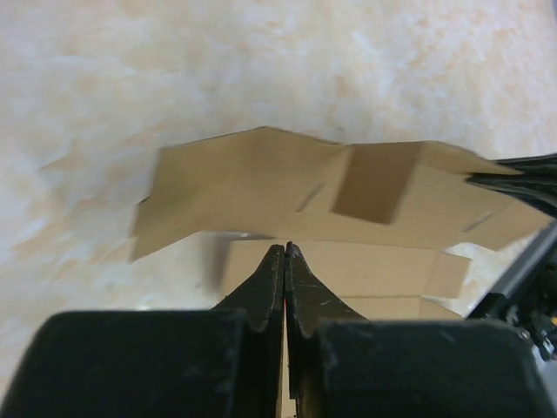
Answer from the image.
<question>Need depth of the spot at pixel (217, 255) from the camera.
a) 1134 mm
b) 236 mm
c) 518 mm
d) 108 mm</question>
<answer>b</answer>
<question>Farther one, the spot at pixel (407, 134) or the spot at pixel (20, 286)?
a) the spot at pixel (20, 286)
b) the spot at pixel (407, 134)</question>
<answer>b</answer>
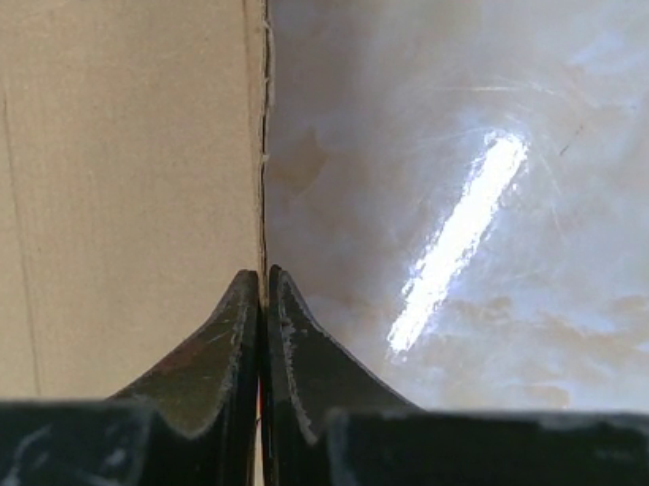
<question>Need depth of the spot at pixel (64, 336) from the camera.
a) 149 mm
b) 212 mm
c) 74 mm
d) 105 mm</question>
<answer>b</answer>
